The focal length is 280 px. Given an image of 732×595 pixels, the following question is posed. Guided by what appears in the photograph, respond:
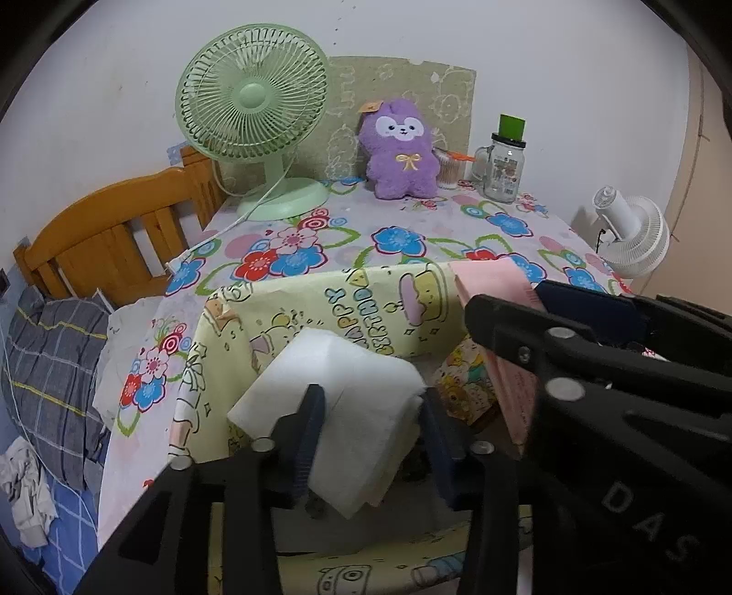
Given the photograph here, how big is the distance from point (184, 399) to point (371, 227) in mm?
353

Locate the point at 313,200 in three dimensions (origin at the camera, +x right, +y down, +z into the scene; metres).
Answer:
(-0.095, -0.206, 0.450)

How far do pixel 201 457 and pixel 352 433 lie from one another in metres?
0.07

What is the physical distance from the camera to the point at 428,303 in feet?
0.58

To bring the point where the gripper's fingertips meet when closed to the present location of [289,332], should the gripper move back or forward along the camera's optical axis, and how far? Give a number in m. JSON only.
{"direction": "forward", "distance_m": 0.045}

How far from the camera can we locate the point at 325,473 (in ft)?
0.36

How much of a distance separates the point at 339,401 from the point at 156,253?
0.72 meters

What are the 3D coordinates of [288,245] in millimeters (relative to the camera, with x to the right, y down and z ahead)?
(-111, -103, 368)

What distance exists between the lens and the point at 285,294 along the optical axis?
0.16 metres

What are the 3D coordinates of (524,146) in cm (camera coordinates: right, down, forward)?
(30.5, -34.1, 41.4)

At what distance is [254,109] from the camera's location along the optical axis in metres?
0.26

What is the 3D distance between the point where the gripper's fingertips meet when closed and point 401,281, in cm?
7.0

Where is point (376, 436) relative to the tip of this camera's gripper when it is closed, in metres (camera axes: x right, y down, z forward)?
(0.004, 0.015, -0.019)

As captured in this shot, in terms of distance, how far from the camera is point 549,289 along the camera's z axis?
0.365 feet

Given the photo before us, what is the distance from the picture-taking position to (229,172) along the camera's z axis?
0.51 metres

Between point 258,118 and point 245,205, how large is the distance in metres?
0.19

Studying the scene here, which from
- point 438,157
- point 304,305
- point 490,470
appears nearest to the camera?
point 490,470

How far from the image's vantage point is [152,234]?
52.3cm

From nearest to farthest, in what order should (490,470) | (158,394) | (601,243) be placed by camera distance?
(490,470)
(158,394)
(601,243)

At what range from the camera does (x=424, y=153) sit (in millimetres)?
442

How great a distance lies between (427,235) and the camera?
38.5 cm

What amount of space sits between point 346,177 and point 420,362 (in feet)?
1.66

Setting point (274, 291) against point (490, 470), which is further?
point (274, 291)

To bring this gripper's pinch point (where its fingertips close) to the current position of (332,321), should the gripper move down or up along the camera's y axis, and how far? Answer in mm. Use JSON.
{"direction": "up", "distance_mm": 34}

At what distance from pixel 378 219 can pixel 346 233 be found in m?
0.07

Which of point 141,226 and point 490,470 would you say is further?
point 141,226

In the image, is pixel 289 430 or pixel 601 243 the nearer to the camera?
pixel 289 430
